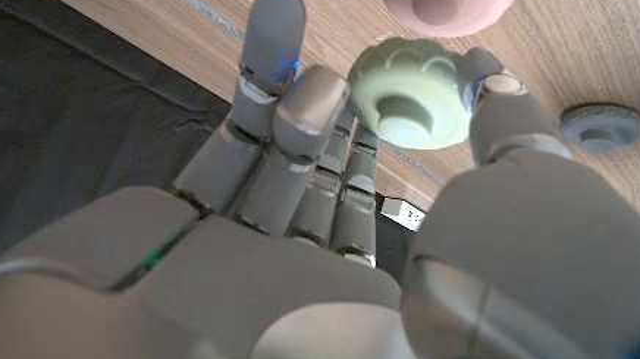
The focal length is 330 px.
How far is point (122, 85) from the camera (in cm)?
54.3
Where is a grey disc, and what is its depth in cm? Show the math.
Pixel: (596, 128)
Opposite edges: (602, 103), (602, 153)
Apparent size = 153 - 103 = 50 px
Physical size ≈ 4.5 cm
Depth = focal length × physical size / apparent size = 330 × 4.5 / 50 = 29.7 cm
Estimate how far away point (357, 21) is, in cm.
30.2
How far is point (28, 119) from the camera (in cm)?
47.0
